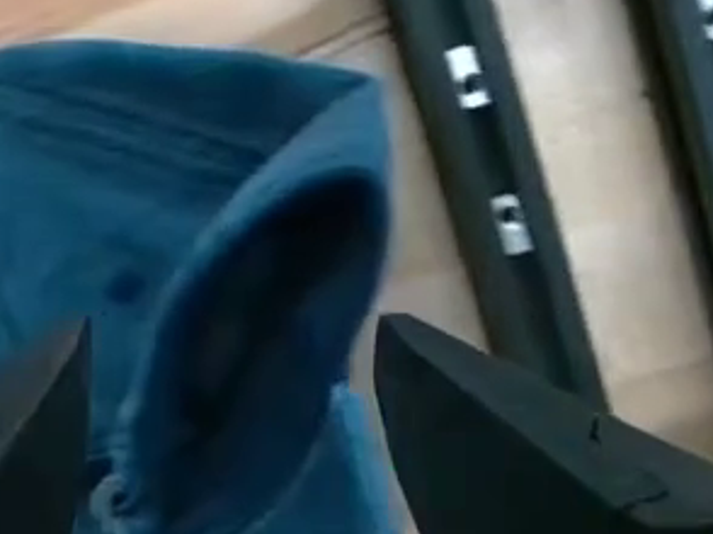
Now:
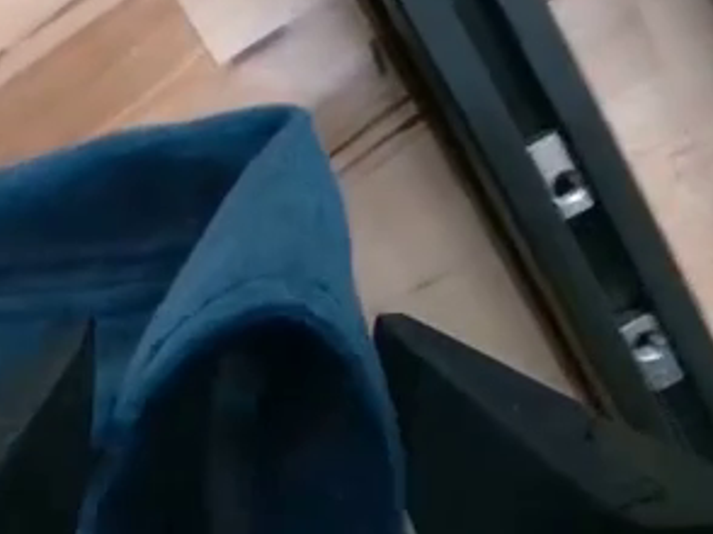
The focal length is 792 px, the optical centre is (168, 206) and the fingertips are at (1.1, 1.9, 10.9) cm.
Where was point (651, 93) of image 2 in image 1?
[560, 54]
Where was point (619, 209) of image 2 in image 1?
[505, 114]
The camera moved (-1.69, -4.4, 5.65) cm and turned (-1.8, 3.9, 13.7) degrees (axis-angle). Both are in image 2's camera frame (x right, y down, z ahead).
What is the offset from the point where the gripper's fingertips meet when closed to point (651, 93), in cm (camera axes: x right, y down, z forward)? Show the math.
In image 1: (560, 54)
Lens distortion: small
Corrected for the turn = (560, 54) rotated by (1.8, -3.9, -13.7) degrees = (450, -48)
Disparity in x = 450 − 651 = -201 px
Pixels from centre = 450 − 168 = 282 px
Depth = (focal length × move right − pixels from centre × move ahead) / disparity = (792 × (-1.69) − 282 × 5.65) / (-201) = (-1338.48 − 1593.3) / (-201) = -2931.78 / (-201) = 14.6 cm
Right of the camera = (x − centre x) × depth / focal length = (651 − 168) × 14.6 / 792 = 8.9 cm
Down from the camera = (y − centre y) × depth / focal length = (93 − 206) × 14.6 / 792 = -2.1 cm
Offset = (right, down, depth) − fingertips = (8.9, -2.1, 14.6) − (1.1, 1.9, 10.9) = (7.8, -4.0, 3.7) cm
Would the fingertips close on that exact spot? no
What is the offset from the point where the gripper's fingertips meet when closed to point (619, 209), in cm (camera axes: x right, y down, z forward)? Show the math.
In image 1: (505, 114)
Lens distortion: small
Corrected for the turn = (505, 114) rotated by (1.8, -3.9, -13.7) degrees = (412, 22)
Disparity in x = 412 − 619 = -207 px
Pixels from centre = 412 − 168 = 244 px
Depth = (focal length × move right − pixels from centre × move ahead) / disparity = (792 × (-1.69) − 244 × 5.65) / (-207) = (-1338.48 − 1378.6) / (-207) = -2717.08 / (-207) = 13.1 cm
Right of the camera = (x − centre x) × depth / focal length = (619 − 168) × 13.1 / 792 = 7.5 cm
Down from the camera = (y − centre y) × depth / focal length = (209 − 206) × 13.1 / 792 = 0.0 cm
Offset = (right, down, depth) − fingertips = (7.5, 0.0, 13.1) − (1.1, 1.9, 10.9) = (6.4, -1.9, 2.2) cm
Would the fingertips close on that exact spot? no
